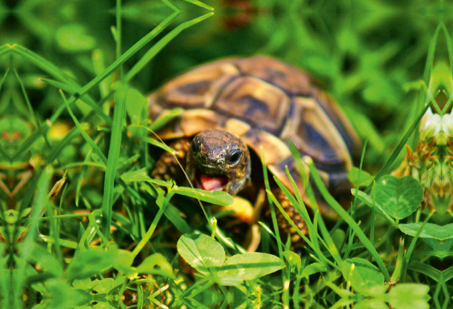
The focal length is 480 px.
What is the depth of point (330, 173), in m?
0.233
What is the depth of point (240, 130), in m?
0.221
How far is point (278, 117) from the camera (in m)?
0.235
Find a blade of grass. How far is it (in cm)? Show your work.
Location: (113, 157)
Edge pixels: (107, 239), (122, 85)
Apparent size = √((122 − 107)² + (239 − 85)²) = 155 px
Physical size ≈ 5.3 cm
Depth = focal length × physical size ÷ apparent size = 480 × 5.3 ÷ 155 = 16.4 cm
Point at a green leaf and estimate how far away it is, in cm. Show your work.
Location: (247, 267)
Edge pixels: (215, 274), (282, 261)
Apparent size = √((282 − 215)² + (274 − 261)²) = 68 px
Physical size ≈ 2.2 cm
Depth = focal length × physical size ÷ apparent size = 480 × 2.2 ÷ 68 = 15.5 cm
